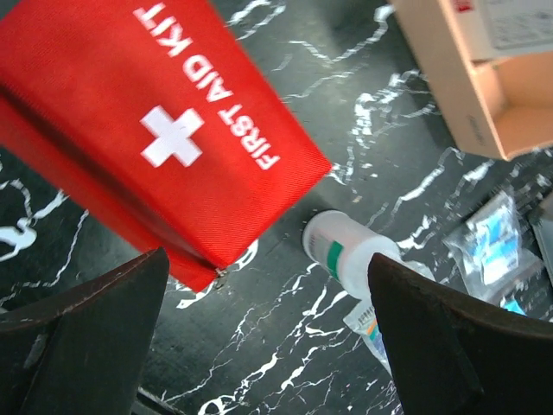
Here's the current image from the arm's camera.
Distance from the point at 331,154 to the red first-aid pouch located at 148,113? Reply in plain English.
The segment joining the red first-aid pouch located at 148,113 and the point at 331,154 has a length of 13.8 cm.

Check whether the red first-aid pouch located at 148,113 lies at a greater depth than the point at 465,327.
Yes

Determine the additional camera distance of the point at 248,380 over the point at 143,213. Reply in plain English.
Measured from the camera, the point at 248,380 sits behind the point at 143,213 by 9.8 cm.

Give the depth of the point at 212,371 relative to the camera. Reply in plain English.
From where the picture was taken, the point at 212,371 is about 28.7 cm away.

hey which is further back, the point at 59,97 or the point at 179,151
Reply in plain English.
Between the point at 59,97 and the point at 179,151, the object deeper in the scene is the point at 179,151.

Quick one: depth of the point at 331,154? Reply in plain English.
The point at 331,154 has a depth from the camera of 25.9 cm.

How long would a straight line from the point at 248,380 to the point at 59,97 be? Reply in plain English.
Measured in 3D, the distance from the point at 248,380 to the point at 59,97 is 26.6 cm.

